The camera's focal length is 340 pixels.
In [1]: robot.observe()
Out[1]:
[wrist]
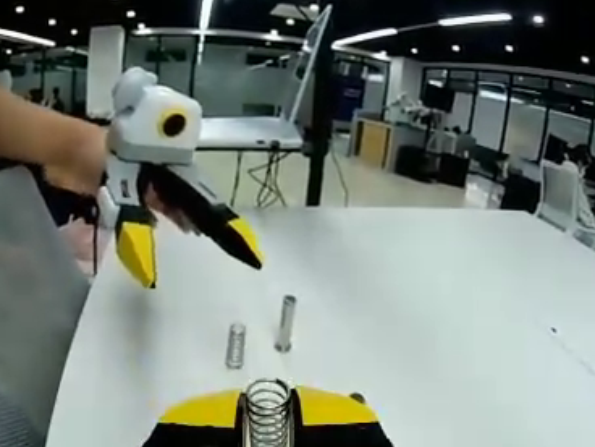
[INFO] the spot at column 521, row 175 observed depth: 4.28 m
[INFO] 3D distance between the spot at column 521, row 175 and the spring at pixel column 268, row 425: 5.42 m
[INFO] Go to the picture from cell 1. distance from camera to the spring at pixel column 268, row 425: 0.11 m
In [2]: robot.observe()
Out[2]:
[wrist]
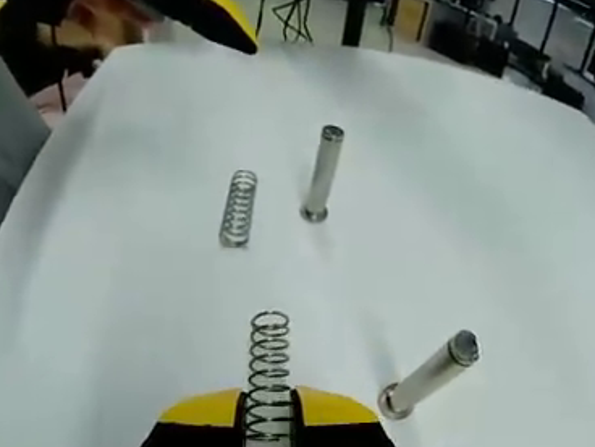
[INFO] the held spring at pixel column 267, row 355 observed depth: 0.14 m
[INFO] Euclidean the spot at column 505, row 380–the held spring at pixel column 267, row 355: 0.13 m
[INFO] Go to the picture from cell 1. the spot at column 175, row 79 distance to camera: 5.26 m
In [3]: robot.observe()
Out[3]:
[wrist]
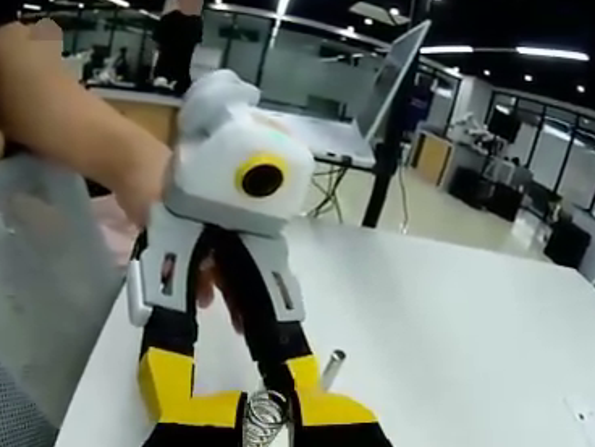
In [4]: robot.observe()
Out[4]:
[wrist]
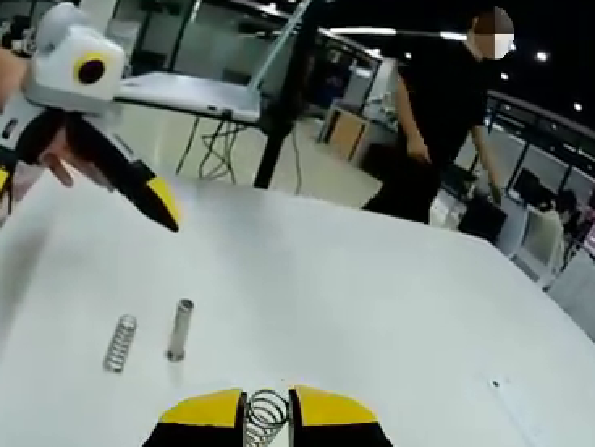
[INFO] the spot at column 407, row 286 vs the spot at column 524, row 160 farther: the spot at column 524, row 160
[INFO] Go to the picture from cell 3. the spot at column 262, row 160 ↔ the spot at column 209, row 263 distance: 0.08 m
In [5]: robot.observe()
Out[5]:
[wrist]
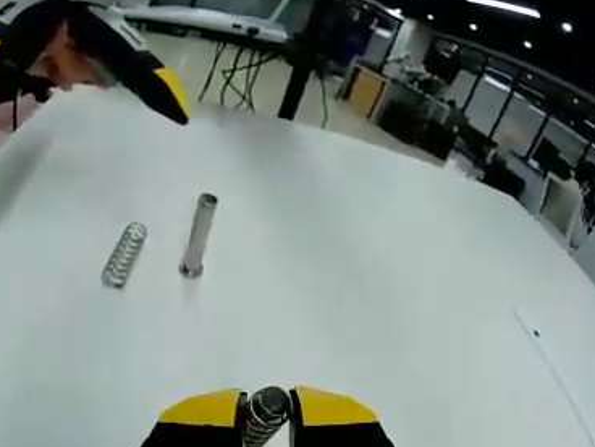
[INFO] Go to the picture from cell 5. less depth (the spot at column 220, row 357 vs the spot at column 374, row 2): the spot at column 220, row 357
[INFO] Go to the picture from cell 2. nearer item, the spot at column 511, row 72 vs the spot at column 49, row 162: the spot at column 49, row 162
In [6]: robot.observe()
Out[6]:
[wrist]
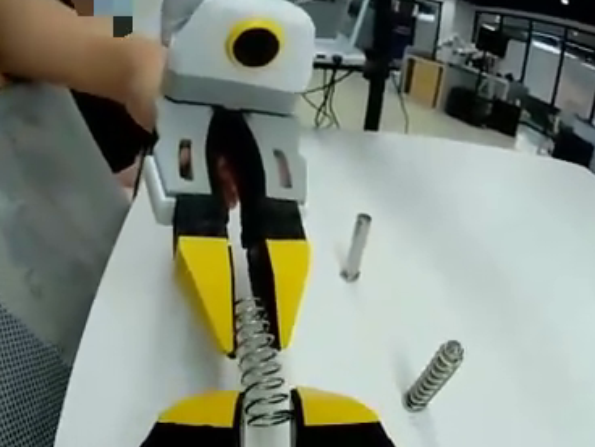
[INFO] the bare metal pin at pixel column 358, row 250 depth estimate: 0.27 m
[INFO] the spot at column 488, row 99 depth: 4.40 m
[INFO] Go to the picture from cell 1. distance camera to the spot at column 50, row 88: 4.36 m
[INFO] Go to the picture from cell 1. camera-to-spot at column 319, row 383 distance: 0.28 m
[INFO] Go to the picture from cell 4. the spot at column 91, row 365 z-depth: 0.20 m
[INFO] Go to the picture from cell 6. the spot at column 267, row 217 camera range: 0.16 m
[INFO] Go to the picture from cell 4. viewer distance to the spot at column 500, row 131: 5.04 m
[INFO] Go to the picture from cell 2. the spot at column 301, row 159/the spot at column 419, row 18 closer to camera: the spot at column 301, row 159
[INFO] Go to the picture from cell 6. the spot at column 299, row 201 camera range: 0.17 m
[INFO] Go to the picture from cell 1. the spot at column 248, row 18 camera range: 5.12 m
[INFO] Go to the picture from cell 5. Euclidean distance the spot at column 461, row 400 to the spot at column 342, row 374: 0.10 m
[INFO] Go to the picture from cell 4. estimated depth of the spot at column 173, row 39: 4.85 m
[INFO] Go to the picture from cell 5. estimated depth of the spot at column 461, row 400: 0.21 m
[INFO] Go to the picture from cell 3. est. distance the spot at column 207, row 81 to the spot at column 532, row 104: 6.79 m
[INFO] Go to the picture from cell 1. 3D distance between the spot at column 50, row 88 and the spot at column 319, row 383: 6.31 m
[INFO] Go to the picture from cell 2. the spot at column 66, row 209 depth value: 0.18 m
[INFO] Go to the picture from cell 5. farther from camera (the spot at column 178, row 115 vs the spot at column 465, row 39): the spot at column 465, row 39
